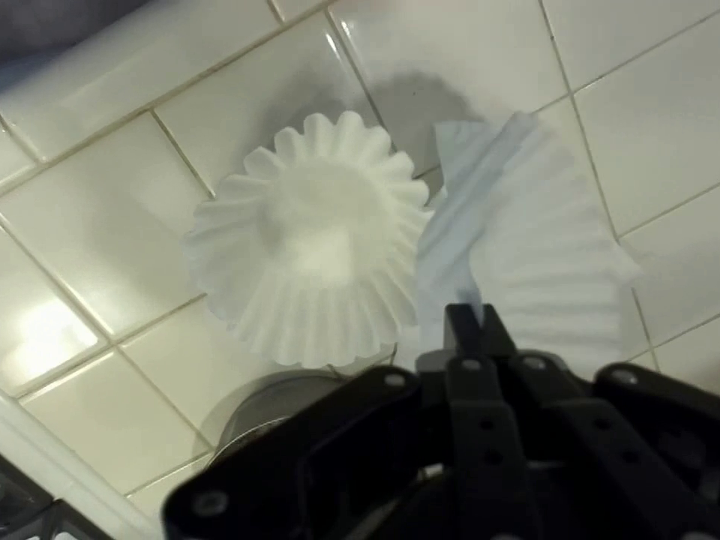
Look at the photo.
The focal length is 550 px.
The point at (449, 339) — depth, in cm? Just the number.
15.2
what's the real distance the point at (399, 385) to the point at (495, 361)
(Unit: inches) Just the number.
1.1
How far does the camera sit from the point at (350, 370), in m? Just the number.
0.411
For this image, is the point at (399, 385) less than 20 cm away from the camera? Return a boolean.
True
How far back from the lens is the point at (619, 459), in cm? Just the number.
8.8
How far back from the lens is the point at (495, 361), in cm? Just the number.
13.2
